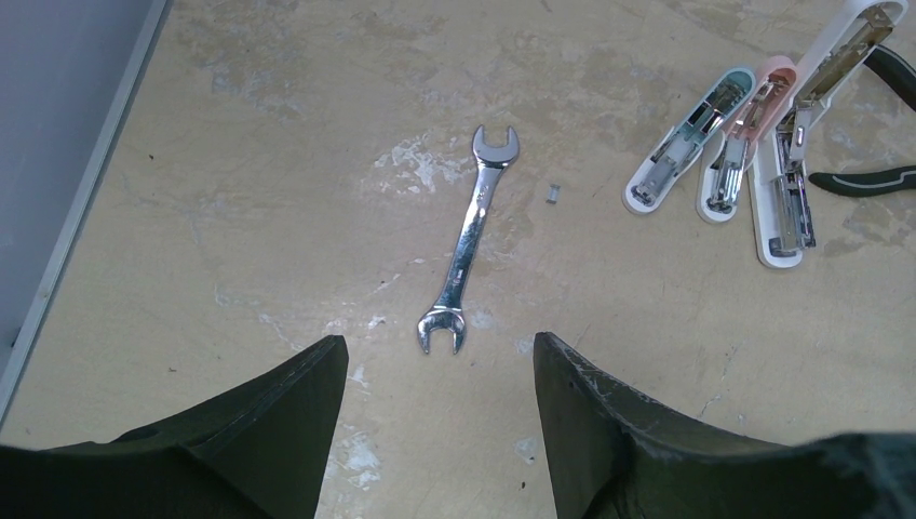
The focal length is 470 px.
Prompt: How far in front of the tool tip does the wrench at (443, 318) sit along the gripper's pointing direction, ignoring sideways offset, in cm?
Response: 10.7 centimetres

